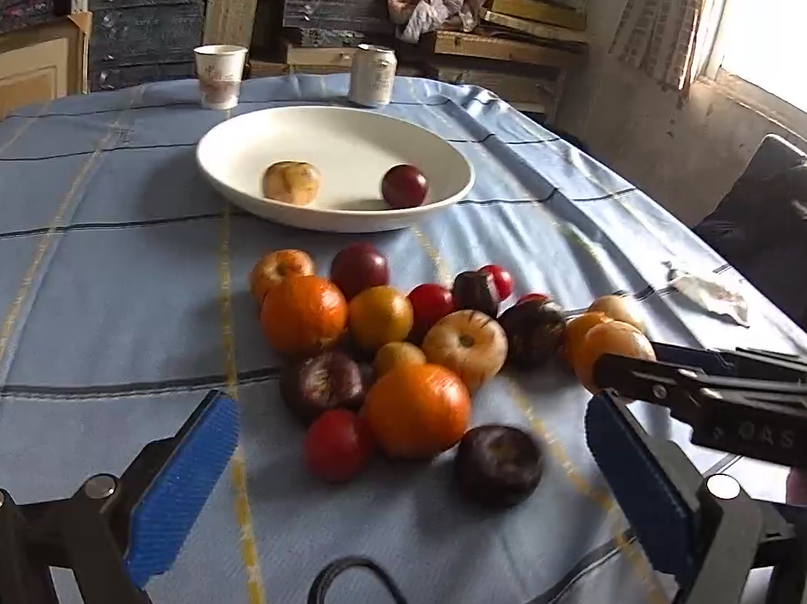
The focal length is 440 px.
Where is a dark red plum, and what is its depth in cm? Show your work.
Location: (405, 184)
Edges: (380, 187), (427, 185)
Span in pixels = sqrt((427 - 380)^2 + (187 - 185)^2) = 47 px
Physical span: about 3.8 cm
Distance = focal length * physical span / span in pixels = 440 * 3.8 / 47 = 35.6 cm
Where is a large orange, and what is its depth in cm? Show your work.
Location: (416, 410)
Edges: (370, 387), (466, 431)
Span in pixels = sqrt((466 - 370)^2 + (431 - 387)^2) = 106 px
Physical span: about 4.6 cm
Distance = focal length * physical span / span in pixels = 440 * 4.6 / 106 = 19.1 cm
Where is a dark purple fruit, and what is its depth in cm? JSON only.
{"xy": [498, 463], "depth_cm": 17.6}
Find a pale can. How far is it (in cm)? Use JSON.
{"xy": [371, 75], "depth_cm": 59.5}
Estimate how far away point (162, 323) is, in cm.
23.3
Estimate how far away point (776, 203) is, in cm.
85.6
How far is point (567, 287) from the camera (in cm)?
34.4
